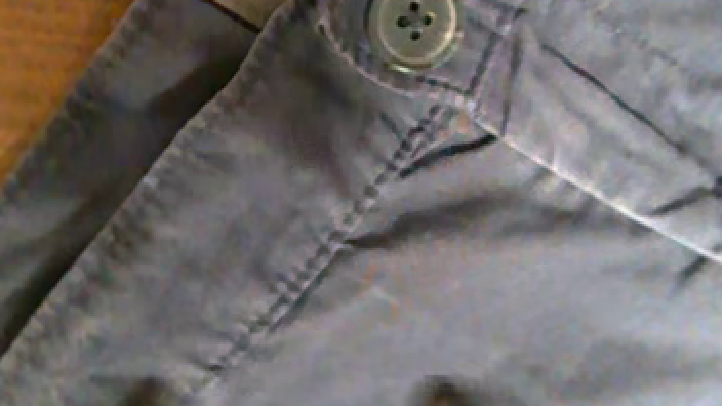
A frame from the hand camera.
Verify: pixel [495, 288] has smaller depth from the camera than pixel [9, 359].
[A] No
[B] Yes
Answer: A
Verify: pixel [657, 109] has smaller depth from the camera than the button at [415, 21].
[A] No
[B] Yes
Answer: A
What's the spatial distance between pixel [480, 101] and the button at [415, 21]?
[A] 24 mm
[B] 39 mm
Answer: A
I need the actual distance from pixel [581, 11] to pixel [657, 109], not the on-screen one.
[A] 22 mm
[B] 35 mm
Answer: B
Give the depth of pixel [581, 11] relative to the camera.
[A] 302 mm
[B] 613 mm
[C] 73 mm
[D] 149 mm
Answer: D
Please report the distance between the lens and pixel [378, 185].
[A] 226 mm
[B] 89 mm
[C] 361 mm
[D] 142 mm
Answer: D
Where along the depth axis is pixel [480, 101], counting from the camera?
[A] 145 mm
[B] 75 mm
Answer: A
